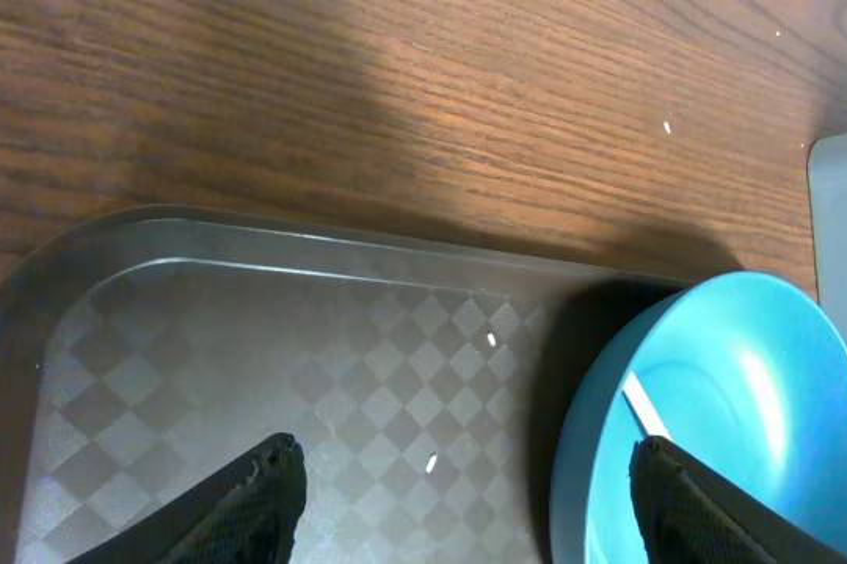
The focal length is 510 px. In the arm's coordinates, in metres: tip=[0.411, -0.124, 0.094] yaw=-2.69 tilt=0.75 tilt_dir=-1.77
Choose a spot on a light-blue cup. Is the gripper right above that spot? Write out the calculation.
Light-blue cup: pixel (736, 354)
Going straight down, the gripper lands at: (324, 405)
Gap right in the image ≈ 0.216 m
Gap up in the image ≈ 0.019 m
Image right, in the arm's axes = (cos(yaw), sin(yaw)) = (cos(-2.69), sin(-2.69)) = (-0.900, -0.436)
Image up, in the arm's axes = (-sin(yaw), cos(yaw)) = (0.436, -0.900)
Move = gap right × image right + gap up × image up = 0.216 × (-0.900, -0.436) + 0.019 × (0.436, -0.900) = (-0.186, -0.111) m
New position = tip + move = (0.411, -0.124) + (-0.186, -0.111) = (0.225, -0.235) m
Distance to move = √((-0.186)² + (-0.111)²) = 0.217 m
Lined up (within 0.02 m)? 0.217 ≥ 0.02, so no
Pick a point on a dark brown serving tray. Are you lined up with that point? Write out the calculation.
Dark brown serving tray: pixel (196, 329)
Going straight down, the gripper lands at: (324, 405)
Gap right in the image ≈ -0.043 m
Gap up in the image ≈ 0.026 m
Image right, in the arm's axes = (cos(yaw), sin(yaw)) = (cos(-2.69), sin(-2.69)) = (-0.900, -0.436)
Image up, in the arm's axes = (-sin(yaw), cos(yaw)) = (0.436, -0.900)
Move = gap right × image right + gap up × image up = -0.043 × (-0.900, -0.436) + 0.026 × (0.436, -0.900) = (0.050, -0.005) m
New position = tip + move = (0.411, -0.124) + (0.050, -0.005) = (0.461, -0.129) m
Distance to move = √(0.050² + (-0.005)²) = 0.050 m
Lined up (within 0.02 m)? 0.050 ≥ 0.02, so no
